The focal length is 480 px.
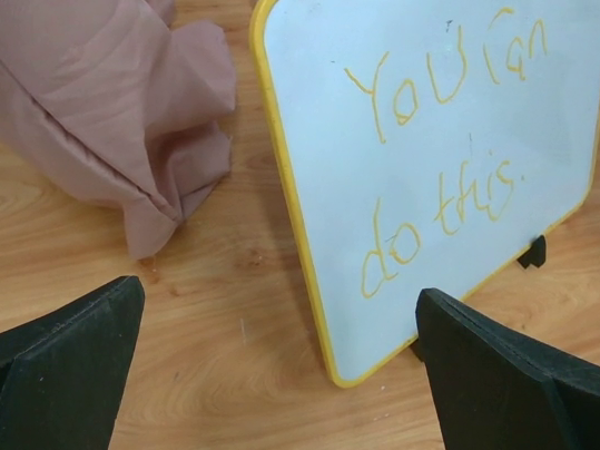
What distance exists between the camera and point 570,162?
45.1cm

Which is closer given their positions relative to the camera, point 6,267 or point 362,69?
point 362,69

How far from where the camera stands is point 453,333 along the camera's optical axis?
11.8 cm

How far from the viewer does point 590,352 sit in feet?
1.471

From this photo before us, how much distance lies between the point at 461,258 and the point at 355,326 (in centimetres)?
11.4

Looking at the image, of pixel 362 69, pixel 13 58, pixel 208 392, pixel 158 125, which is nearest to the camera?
pixel 13 58

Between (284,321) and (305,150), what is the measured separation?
188 mm

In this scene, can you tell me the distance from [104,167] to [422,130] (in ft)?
0.643

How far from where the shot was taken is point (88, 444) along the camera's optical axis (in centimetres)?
10.8

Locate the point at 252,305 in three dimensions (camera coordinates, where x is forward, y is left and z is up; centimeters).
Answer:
(40.5, 4.1, -6.9)

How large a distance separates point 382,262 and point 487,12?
0.576 feet

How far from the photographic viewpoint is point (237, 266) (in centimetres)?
41.9

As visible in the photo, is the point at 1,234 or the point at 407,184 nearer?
the point at 407,184

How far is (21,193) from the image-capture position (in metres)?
0.411

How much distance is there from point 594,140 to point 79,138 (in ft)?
1.507

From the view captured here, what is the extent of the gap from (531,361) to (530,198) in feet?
1.245

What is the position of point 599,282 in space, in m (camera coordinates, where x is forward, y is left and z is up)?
(0.490, -0.300, -0.058)

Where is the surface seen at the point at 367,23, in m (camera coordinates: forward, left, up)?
(0.260, -0.036, 0.107)

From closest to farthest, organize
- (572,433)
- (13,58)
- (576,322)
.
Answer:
(572,433) < (13,58) < (576,322)

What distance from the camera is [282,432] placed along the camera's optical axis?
1.185ft

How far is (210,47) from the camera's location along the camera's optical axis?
1.564 feet

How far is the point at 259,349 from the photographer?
0.388 m
